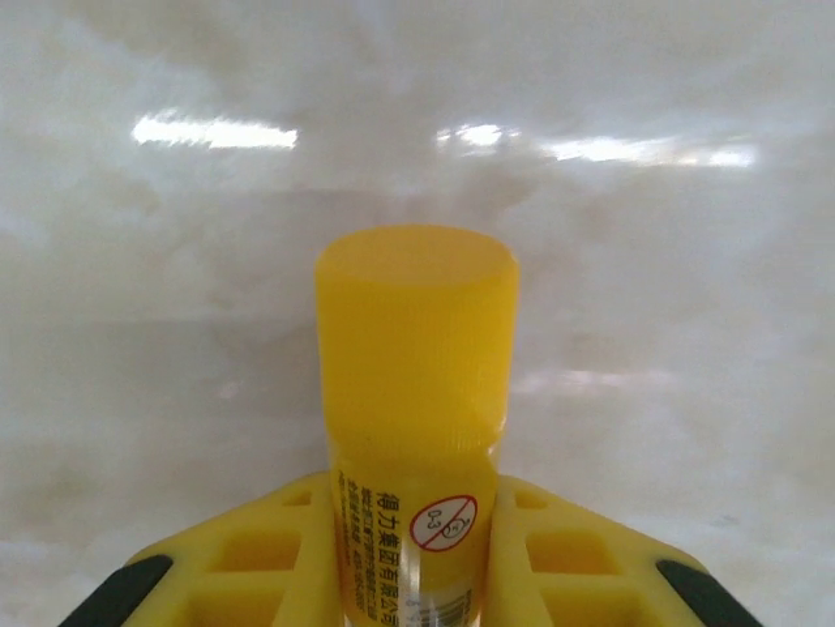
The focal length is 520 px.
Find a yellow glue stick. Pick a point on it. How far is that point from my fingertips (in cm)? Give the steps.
Where the fingertips would meet: at (413, 505), depth ≈ 9.4 cm
Yellow glue stick: at (415, 299), depth ≈ 5.5 cm
Ahead = object depth − fingertip depth = 5.5 − 9.4 = -3.9 cm
Right of the fingertips ≈ 0.0 cm
Down from the fingertips ≈ -3.6 cm
Distance = √(ahead² + right² + down²) = √((-3.9)² + 0.0² + (-3.6)²) = 5.3 cm
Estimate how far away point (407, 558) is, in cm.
6.8
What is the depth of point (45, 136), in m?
0.087
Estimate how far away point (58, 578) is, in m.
0.121
